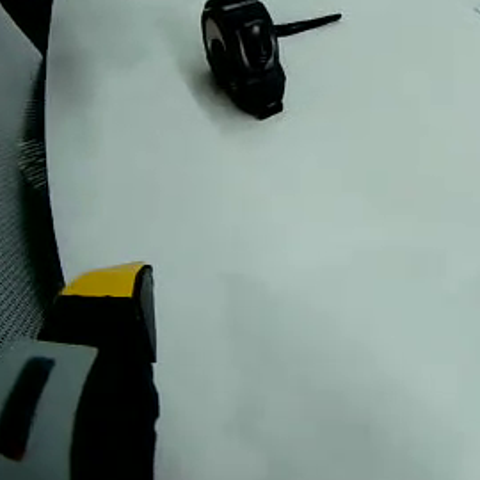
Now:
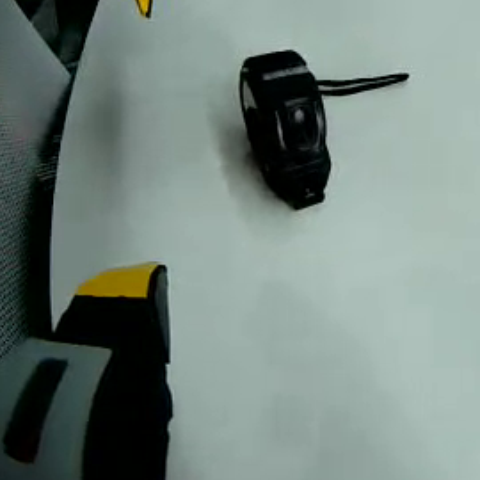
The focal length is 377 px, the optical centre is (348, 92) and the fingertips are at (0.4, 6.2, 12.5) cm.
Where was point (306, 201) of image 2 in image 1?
[268, 111]
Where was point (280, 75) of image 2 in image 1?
[237, 6]
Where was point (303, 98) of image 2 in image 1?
[258, 20]
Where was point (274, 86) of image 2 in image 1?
[234, 13]
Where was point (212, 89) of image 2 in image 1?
[174, 46]
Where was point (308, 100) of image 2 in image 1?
[262, 21]
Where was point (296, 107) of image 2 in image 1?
[253, 25]
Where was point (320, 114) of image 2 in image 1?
[273, 35]
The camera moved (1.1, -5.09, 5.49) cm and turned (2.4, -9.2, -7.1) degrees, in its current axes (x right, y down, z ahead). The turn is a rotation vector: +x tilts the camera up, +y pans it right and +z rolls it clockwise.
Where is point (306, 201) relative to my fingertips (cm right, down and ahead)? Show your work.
Match in image 1: (268, 111)
Lens distortion: small
Corrected for the turn = (268, 111) rotated by (-2.4, 9.2, 7.1) degrees = (327, 120)
Shift in y = 120 - 201 = -81 px
Pixels from centre = 120 - 92 = 28 px
Depth = (focal length * move down - pixels from centre * move ahead) / shift = (377 * (-5.09) - 28 * 5.49) / (-81) = (-1918.93 - 153.72) / (-81) = -2072.65 / (-81) = 25.6 cm
Right of the camera: about -2.9 cm
Down from the camera: about 7.6 cm
From the fingertips = (right, down, depth) - fingertips = (-2.9, 7.6, 25.6) - (0.4, 6.2, 12.5) = (-3.3, 1.4, 13.1) cm
Would the fingertips close on that exact spot? no
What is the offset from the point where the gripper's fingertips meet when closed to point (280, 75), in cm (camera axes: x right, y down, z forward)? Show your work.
Match in image 1: (237, 6)
Lens distortion: too large to triangulate
Depth by eye: about 23.6 cm
Right of the camera = (x - centre x) * depth / focal length = (280 - 348) * 23.6 / 377 = -4.3 cm
Down from the camera = (y - centre y) * depth / focal length = (75 - 92) * 23.6 / 377 = -1.1 cm
From the fingertips = (right, down, depth) - fingertips = (-4.3, -1.1, 23.6) - (0.4, 6.2, 12.5) = (-4.7, -7.3, 11.1) cm
Would the fingertips close on that exact spot? no
